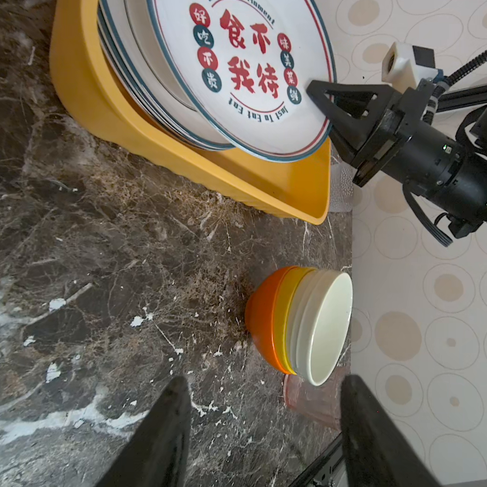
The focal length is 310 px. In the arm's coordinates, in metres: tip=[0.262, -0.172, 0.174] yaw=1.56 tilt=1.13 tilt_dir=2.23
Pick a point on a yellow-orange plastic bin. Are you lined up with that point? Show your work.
Yellow-orange plastic bin: at (285, 188)
Where the gripper would land if it went straight down: (8, 333)
Error right in the picture ≈ 0.322 m
Error up in the picture ≈ 0.134 m
Picture right, in the arm's axes = (cos(yaw), sin(yaw)) = (cos(1.56), sin(1.56)) = (0.011, 1.000)
Picture up, in the arm's axes = (-sin(yaw), cos(yaw)) = (-1.000, 0.011)
Move = error right · picture right + error up · picture up = 0.322 · (0.011, 1.000) + 0.134 · (-1.000, 0.011) = (-0.130, 0.323) m
Goal = tip + move = (0.262, -0.172) + (-0.130, 0.323) = (0.132, 0.151) m
Distance to move = √((-0.130)² + 0.323²) = 0.348 m
Lined up (within 0.02 m)? 0.348 ≥ 0.02, so no
